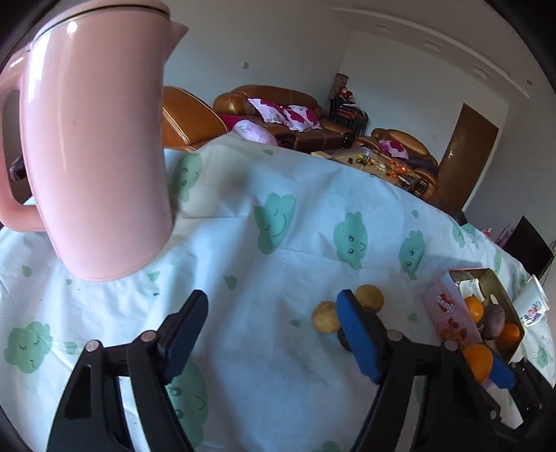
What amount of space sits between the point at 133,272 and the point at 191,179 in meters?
0.117

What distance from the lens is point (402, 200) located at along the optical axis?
244mm

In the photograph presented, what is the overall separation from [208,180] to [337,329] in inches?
7.27

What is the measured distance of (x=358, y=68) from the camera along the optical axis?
9.971 feet

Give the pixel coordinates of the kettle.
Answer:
(93, 138)

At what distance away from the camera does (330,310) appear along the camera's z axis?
0.147m

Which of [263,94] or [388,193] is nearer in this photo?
[388,193]

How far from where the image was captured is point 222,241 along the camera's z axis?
0.175 metres

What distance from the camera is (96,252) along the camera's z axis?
125mm

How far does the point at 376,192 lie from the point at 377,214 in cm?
3.0

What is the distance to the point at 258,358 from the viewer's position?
5.01 inches

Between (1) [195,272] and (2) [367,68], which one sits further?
(2) [367,68]

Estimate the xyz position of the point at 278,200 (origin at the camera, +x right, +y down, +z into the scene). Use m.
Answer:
(0.007, -0.039, 0.216)

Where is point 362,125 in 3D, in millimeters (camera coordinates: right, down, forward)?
(1756, -2180, 3441)

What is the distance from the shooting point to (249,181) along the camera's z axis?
0.703ft

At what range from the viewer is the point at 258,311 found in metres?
0.155

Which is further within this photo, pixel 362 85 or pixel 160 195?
pixel 362 85
